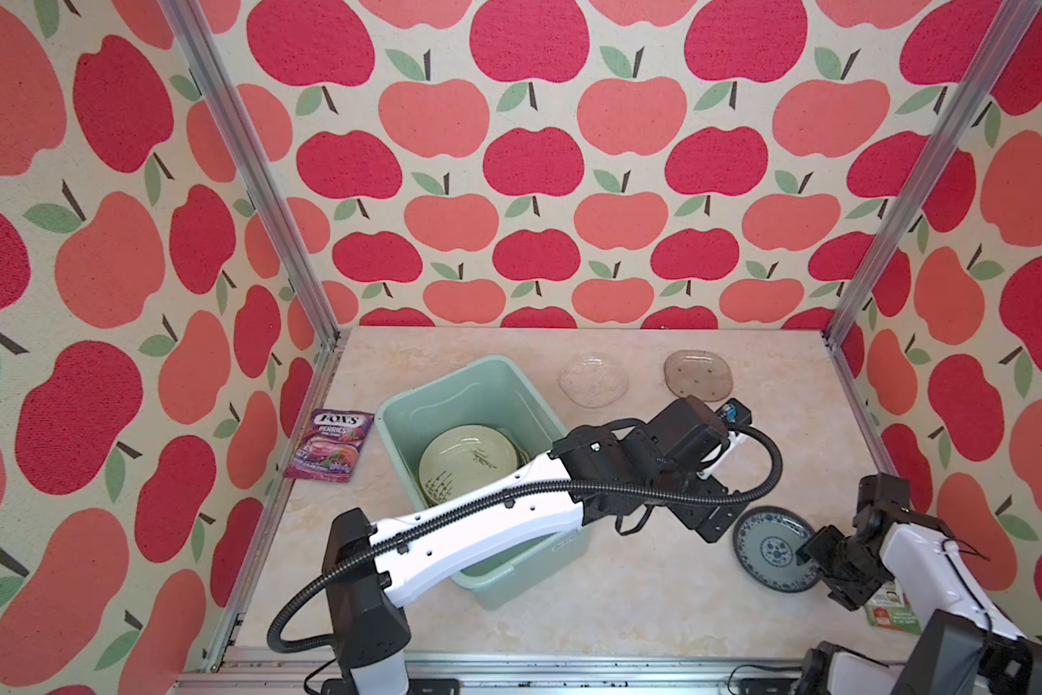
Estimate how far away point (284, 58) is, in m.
0.831
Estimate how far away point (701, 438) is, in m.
0.507
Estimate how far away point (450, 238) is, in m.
1.084
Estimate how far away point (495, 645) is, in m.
0.811
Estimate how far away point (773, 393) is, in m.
1.127
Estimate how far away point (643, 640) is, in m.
0.816
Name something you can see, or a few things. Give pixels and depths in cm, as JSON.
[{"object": "clear glass plate", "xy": [591, 375], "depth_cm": 115.4}]
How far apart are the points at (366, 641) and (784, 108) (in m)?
0.989
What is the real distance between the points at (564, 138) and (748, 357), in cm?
61.3
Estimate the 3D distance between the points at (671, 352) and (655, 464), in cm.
72.0
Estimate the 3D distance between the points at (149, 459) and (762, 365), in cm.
111.9
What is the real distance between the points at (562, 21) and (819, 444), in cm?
87.8
